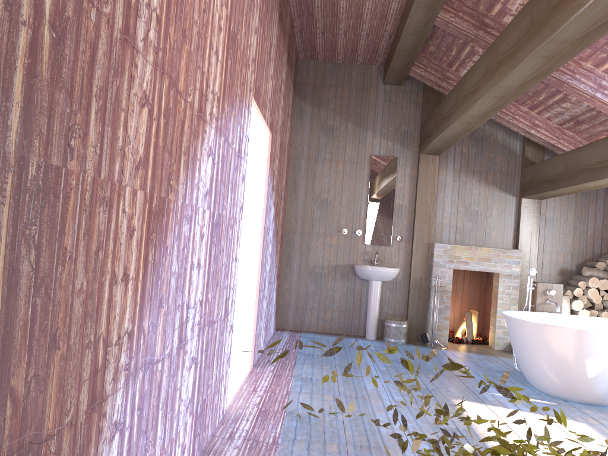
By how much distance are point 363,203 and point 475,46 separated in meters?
2.40

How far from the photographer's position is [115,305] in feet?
4.94

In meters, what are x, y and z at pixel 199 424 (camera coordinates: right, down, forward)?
(-0.55, 1.03, 2.76)

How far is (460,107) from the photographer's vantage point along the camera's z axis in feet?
16.4

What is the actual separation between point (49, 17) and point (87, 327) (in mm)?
731

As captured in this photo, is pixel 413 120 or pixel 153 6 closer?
pixel 153 6

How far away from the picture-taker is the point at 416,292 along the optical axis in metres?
6.90

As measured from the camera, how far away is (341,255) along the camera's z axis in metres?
7.03

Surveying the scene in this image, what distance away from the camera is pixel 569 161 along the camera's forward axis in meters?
5.64

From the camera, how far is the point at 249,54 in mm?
3373

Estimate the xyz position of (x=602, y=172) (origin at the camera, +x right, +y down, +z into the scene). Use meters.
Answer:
(2.80, -0.52, 4.94)

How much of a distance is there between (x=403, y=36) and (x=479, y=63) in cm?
122

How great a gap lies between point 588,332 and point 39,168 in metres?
4.37

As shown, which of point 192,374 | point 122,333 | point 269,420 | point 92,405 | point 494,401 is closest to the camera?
point 92,405

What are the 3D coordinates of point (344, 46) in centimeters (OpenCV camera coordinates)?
(50, -225, 652)

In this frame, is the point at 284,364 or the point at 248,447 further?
the point at 284,364

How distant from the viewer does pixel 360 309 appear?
276 inches

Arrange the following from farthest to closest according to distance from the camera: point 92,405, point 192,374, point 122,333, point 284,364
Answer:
point 284,364, point 192,374, point 122,333, point 92,405

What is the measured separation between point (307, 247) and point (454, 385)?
9.55ft

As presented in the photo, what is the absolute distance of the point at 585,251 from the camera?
6945mm

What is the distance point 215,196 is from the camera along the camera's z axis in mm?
2714

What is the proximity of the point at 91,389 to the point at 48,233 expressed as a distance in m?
0.50

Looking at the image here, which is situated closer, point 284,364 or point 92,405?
point 92,405
